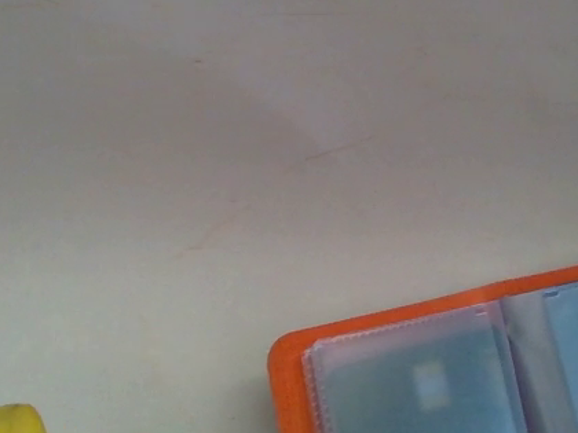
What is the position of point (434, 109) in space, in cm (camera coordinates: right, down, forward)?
(4.6, -3.4, 17.0)

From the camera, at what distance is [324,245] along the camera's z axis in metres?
0.159

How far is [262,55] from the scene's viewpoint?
0.556ft

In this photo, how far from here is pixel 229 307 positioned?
0.155 m

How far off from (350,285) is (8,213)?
0.328ft

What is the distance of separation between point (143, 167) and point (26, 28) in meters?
0.057

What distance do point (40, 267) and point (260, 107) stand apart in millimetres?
79

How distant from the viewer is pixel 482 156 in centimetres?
16.8

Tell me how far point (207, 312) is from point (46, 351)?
4.5 centimetres

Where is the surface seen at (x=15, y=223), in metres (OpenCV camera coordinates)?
(-0.078, 0.002, 0.156)

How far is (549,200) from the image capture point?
166 millimetres

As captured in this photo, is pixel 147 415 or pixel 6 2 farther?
pixel 6 2

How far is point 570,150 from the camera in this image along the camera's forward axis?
0.170 metres

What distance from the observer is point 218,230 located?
15.8 centimetres

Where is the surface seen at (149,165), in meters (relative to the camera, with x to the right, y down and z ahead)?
(-0.041, -0.015, 0.161)

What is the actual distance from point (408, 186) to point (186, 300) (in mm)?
74

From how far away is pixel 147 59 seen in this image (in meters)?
0.167

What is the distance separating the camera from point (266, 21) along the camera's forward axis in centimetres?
17.2

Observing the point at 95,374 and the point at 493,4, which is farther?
the point at 493,4

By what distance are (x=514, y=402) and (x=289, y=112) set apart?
0.105m

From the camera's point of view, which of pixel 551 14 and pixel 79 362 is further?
pixel 551 14
